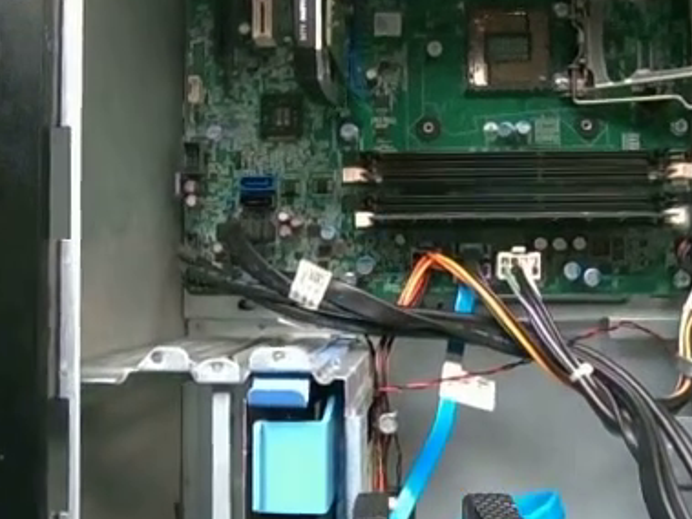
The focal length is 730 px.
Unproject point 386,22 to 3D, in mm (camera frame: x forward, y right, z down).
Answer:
(350, 20, -115)

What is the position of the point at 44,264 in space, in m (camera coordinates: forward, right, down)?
(0.204, -0.083, 0.001)

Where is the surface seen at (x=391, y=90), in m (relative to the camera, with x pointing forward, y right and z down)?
(0.349, 0.022, -0.082)

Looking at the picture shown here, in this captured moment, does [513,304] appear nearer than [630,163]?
Yes

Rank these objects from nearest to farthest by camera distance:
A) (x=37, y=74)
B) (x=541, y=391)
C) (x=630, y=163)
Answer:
(x=37, y=74)
(x=630, y=163)
(x=541, y=391)

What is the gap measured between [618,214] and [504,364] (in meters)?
0.08

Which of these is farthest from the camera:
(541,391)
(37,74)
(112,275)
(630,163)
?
(541,391)

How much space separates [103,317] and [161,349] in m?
0.07

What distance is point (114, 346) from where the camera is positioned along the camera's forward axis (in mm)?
282

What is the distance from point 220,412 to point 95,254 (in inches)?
3.56

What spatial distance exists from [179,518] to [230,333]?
9.5 centimetres

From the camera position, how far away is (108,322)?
0.913ft

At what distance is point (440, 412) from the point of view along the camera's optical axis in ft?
0.96

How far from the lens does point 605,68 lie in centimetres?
33.1

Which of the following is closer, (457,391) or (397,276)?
(457,391)

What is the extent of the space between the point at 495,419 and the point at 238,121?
19.4 centimetres

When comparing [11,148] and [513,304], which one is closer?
[11,148]

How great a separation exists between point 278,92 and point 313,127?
0.02 meters

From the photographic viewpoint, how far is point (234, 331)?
36.2 centimetres

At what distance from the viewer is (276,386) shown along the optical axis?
0.676 ft

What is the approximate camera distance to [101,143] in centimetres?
27.5

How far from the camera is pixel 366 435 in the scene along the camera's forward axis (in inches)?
10.34

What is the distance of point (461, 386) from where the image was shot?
0.30 meters
